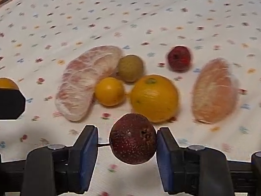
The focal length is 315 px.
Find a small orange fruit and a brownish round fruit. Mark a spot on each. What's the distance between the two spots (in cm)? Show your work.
Small orange fruit: at (109, 91), depth ≈ 26.3 cm
Brownish round fruit: at (131, 67), depth ≈ 28.6 cm
Offset across the image ≈ 2.7 cm
Depth offset = 28.6 - 26.3 = 2.3 cm
Total distance = √(offset across the image² + depth offset²) = √(2.7² + 2.3²) = 3.5 cm
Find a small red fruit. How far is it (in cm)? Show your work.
Position in the image: (179, 58)
Edge pixels: (179, 45), (179, 72)
Size in the image = 72 - 45 = 27 px
Physical size ≈ 2.6 cm
Depth = focal length · physical size / size in the image = 315 · 2.6 / 27 = 30.3 cm
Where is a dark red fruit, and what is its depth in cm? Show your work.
Position in the image: (133, 137)
Edge pixels: (116, 122), (151, 158)
Size in the image = √((151 - 116)² + (158 - 122)²) = 50 px
Physical size ≈ 2.3 cm
Depth = focal length · physical size / size in the image = 315 · 2.3 / 50 = 14.5 cm
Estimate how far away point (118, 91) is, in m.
0.265
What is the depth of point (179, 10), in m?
0.403
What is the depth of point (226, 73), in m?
0.261
